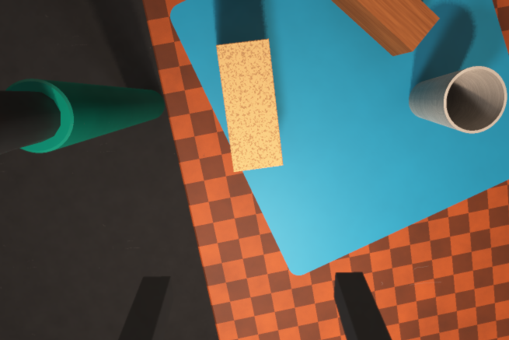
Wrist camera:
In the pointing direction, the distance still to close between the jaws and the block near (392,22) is 0.363m.
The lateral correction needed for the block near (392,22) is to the right.
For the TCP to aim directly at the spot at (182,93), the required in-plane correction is 0.087m to the left and 0.014m up.
